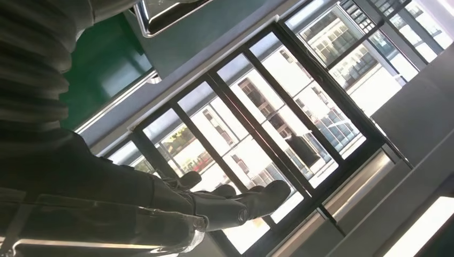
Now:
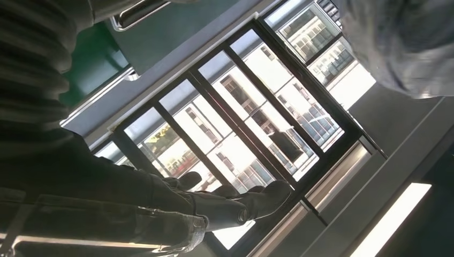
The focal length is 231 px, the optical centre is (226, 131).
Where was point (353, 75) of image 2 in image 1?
[375, 80]
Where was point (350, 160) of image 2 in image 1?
[372, 168]
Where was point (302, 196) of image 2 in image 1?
[319, 204]
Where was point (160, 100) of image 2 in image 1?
[179, 102]
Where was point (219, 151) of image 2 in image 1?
[234, 153]
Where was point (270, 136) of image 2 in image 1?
[287, 140]
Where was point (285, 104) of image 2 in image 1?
[302, 108]
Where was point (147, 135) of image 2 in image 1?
[164, 135]
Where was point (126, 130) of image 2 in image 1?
[144, 130]
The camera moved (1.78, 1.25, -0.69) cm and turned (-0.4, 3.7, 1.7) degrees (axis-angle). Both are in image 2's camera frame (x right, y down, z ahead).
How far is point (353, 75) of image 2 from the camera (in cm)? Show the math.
Match in image 1: (375, 80)
Lens distortion: small
Without the rotation = (375, 80) rotated by (0.4, -3.7, -1.7) degrees = (353, 76)
Parallax in y = 76 - 75 = 1 px, too small to triangulate
Depth ≈ 300.9 cm
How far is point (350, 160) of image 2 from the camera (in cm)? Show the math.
Match in image 1: (372, 168)
Lens distortion: small
Without the rotation = (372, 168) rotated by (0.4, -3.7, -1.7) degrees = (353, 161)
Parallax in x = 353 - 350 = 3 px, too small to triangulate
Depth ≈ 290.4 cm
